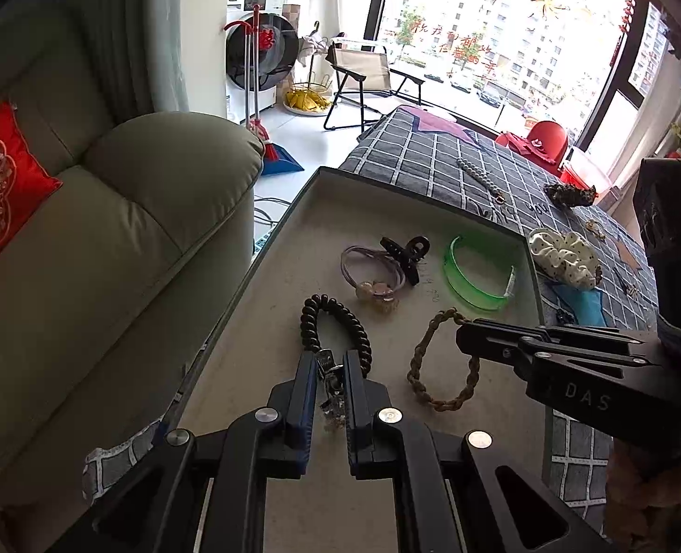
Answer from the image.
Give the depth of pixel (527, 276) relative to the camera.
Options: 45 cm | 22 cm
22 cm

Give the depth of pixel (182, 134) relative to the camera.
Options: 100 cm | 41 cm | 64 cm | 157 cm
41 cm

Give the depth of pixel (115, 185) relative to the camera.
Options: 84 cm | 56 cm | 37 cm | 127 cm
37 cm

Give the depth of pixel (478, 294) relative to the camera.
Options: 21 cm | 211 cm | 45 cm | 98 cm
21 cm

